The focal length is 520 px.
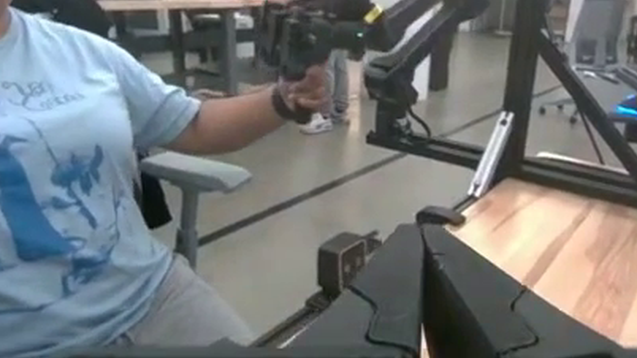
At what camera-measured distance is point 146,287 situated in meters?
0.675

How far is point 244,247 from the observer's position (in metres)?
2.289

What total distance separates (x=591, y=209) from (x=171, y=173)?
2.704 feet

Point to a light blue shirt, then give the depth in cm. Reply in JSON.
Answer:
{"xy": [5, 168], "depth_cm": 54.7}

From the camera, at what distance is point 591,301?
490 millimetres

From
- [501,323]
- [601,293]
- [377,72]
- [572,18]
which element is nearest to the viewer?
[501,323]

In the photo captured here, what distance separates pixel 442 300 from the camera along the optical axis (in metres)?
0.081

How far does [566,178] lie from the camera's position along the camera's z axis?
2.486 feet

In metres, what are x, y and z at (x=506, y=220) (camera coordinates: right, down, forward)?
(0.248, 0.055, 0.663)

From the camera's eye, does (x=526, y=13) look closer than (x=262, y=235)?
Yes

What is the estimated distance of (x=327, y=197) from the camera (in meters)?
2.788

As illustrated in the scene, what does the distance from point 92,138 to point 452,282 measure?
1.993 feet

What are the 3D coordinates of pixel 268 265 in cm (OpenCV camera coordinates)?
(-19.7, 34.9, 214.5)

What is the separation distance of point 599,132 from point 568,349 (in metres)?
0.778

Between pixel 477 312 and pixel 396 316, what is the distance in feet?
0.035

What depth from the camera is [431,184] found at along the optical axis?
9.664ft

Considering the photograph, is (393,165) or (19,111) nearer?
(19,111)

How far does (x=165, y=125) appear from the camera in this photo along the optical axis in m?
0.739
